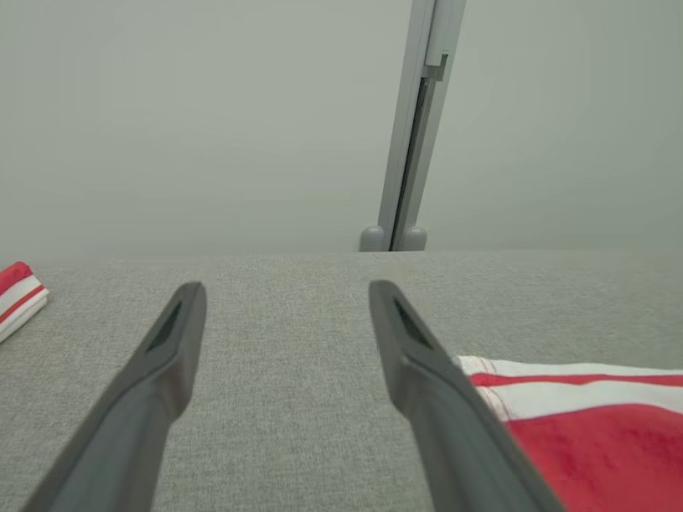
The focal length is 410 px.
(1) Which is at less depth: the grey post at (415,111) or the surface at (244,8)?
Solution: surface at (244,8)
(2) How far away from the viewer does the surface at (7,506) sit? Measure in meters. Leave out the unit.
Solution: 0.15
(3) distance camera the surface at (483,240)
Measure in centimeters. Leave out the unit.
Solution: 77
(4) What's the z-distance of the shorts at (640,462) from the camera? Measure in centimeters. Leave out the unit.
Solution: 19
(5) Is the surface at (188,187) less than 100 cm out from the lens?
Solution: yep
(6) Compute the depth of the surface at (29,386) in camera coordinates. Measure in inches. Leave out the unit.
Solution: 8
